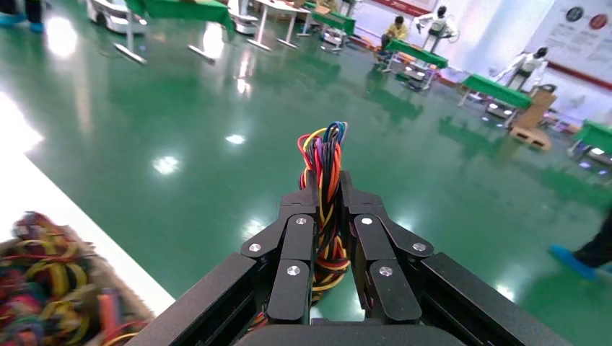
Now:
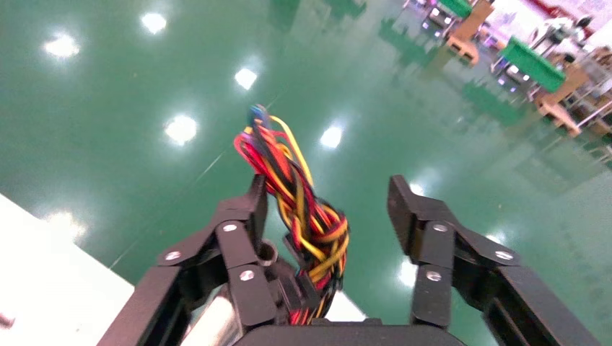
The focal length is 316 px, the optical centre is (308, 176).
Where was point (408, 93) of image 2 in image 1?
[477, 185]
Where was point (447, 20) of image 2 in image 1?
[507, 112]
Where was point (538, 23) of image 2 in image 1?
[610, 103]
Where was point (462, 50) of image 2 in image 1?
[530, 138]
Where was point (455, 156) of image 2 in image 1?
[543, 248]
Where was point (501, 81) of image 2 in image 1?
[584, 165]
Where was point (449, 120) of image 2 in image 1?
[528, 210]
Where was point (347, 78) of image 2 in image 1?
[413, 176]
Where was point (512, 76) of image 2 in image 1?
[596, 159]
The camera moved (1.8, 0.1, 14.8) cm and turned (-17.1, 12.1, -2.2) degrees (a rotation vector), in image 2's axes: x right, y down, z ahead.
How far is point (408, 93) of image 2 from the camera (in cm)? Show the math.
Same point in image 1: (477, 185)
Lens distortion: small
With the camera's turn undone = (477, 185) rotated by (17.1, -12.1, 2.2) degrees = (404, 97)
Parallax in x = 404 - 408 = -4 px, too small to triangulate
Depth by eye ≈ 273.6 cm
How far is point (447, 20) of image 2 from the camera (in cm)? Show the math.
Same point in image 1: (507, 112)
Lens distortion: small
With the camera's turn undone = (507, 112) rotated by (17.1, -12.1, 2.2) degrees = (442, 24)
Parallax in x = 442 - 447 = -5 px, too small to triangulate
Depth by eye ≈ 437.7 cm
